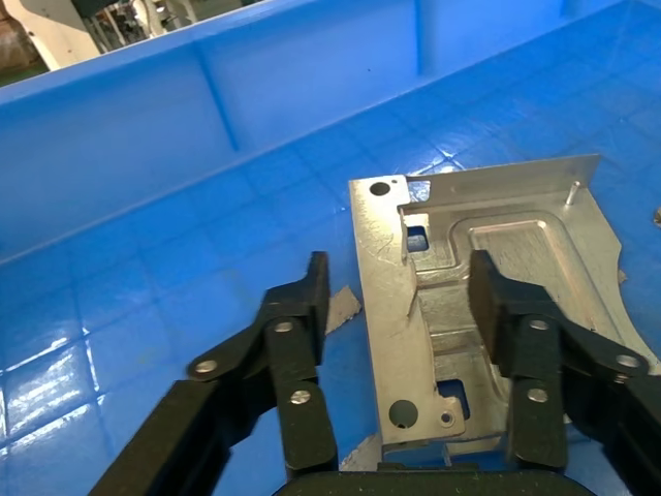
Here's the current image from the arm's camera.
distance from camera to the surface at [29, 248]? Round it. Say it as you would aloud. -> thirty-three centimetres
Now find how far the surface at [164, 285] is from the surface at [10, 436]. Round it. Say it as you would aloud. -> eleven centimetres
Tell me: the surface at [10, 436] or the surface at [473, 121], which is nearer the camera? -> the surface at [10, 436]
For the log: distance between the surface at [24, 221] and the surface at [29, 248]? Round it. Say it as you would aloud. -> two centimetres
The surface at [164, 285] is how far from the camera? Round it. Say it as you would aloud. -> twenty-nine centimetres
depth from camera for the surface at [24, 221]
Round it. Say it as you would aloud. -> thirty-one centimetres
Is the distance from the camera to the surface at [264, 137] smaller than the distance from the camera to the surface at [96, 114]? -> no
